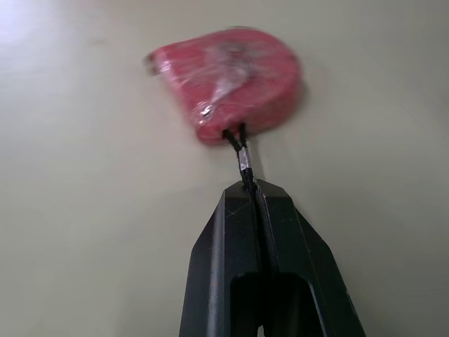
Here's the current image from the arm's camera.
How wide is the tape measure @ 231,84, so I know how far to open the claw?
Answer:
Approx. 5.7 centimetres.
